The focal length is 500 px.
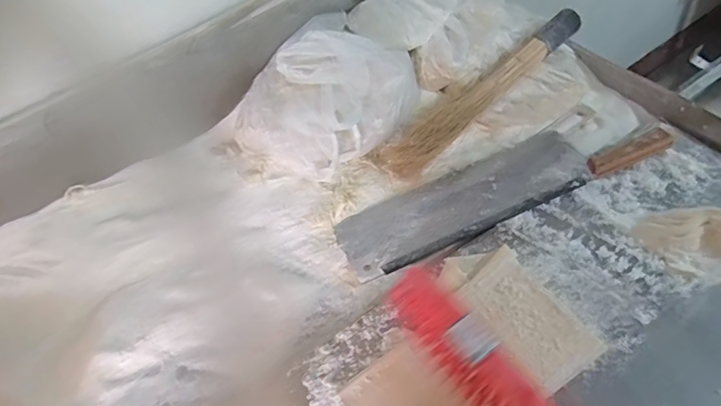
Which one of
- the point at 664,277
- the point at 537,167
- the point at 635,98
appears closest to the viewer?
the point at 664,277

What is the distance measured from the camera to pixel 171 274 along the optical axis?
66.6cm

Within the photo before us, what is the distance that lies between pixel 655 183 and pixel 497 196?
8.33 inches

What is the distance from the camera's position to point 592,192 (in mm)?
665

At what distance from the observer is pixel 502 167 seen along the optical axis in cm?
70.4

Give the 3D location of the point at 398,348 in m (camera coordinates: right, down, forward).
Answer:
(0.041, 0.159, 0.549)

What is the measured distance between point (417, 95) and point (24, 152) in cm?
54.6

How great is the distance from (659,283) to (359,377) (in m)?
0.362

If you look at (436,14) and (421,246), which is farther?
(436,14)

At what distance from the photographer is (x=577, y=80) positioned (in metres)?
0.781

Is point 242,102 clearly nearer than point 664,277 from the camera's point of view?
No

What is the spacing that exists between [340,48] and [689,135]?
510 mm

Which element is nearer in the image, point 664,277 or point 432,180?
point 664,277

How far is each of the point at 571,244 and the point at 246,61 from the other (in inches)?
20.36

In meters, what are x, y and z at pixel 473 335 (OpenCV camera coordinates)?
(0.104, 0.122, 0.461)

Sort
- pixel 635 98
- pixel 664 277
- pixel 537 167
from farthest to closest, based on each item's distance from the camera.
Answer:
1. pixel 635 98
2. pixel 537 167
3. pixel 664 277

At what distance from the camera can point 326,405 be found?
51.9 centimetres

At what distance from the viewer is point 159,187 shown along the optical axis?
0.711 meters

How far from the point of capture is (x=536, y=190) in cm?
66.6

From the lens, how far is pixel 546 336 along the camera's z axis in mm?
543

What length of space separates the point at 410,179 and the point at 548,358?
30.4cm

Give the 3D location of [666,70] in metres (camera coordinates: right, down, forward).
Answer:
(1.226, -0.532, 2.013)

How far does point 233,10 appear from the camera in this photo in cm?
69.2
